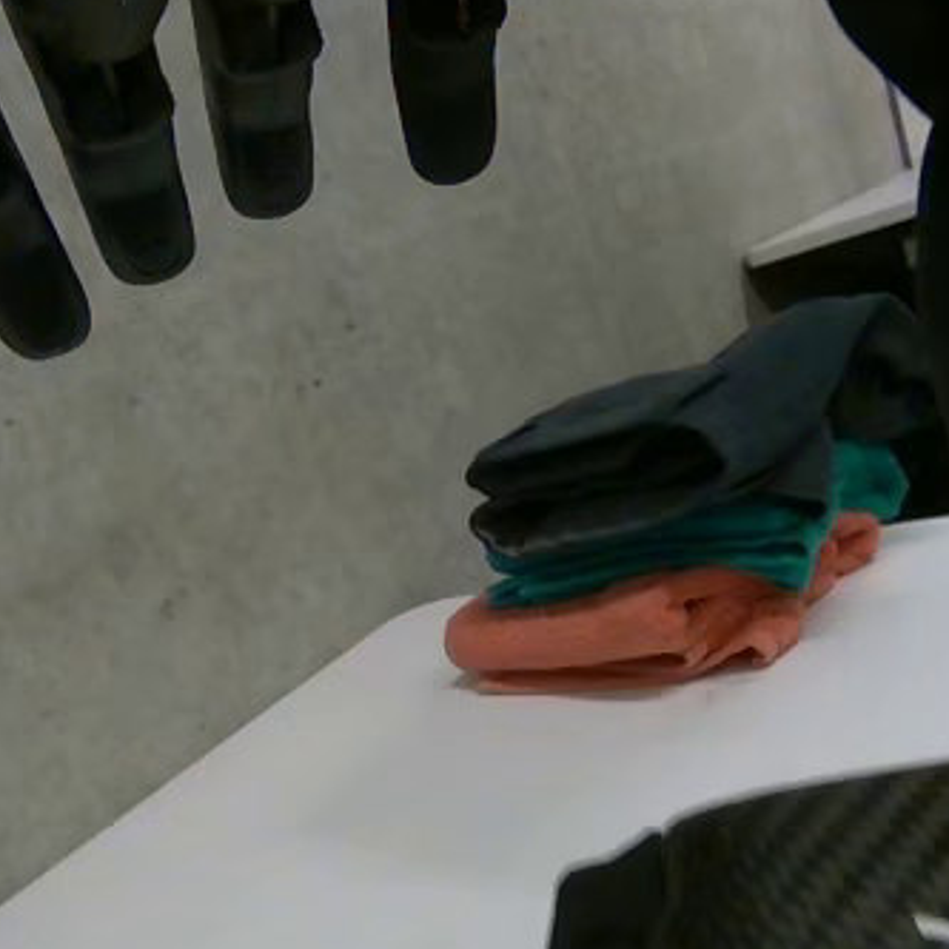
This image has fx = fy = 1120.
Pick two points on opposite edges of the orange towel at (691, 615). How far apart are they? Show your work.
True size ≈ 23.0 cm
Edges: (462, 668), (835, 583)
Apparent size = √((835 − 462)² + (668 − 583)²) = 383 px
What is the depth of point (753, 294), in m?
1.720
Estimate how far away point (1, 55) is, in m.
0.729
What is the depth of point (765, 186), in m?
1.811
